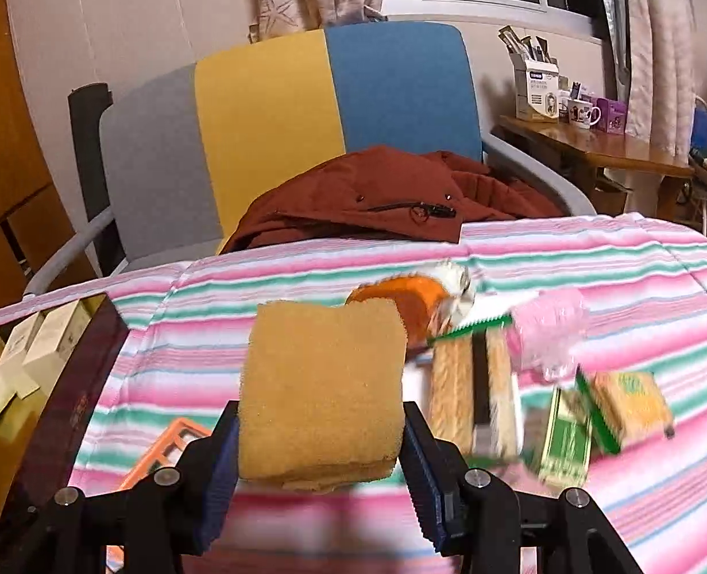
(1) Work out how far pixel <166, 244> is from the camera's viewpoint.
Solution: about 0.962 m
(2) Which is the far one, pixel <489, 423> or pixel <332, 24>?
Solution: pixel <332, 24>
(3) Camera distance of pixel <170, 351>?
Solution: about 0.295 m
